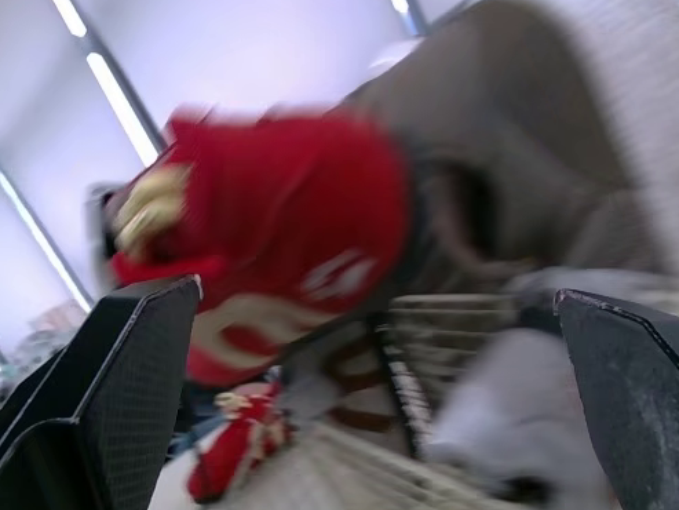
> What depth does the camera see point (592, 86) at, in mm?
It's 187 mm away.
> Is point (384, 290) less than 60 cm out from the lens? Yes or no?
Yes.
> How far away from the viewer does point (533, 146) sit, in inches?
Close to 7.9 in.
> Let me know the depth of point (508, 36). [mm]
Somewhere near 189 mm.
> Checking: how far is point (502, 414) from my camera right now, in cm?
19.0 cm from the camera.
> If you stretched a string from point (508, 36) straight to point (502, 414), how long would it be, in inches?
About 5.3 in.
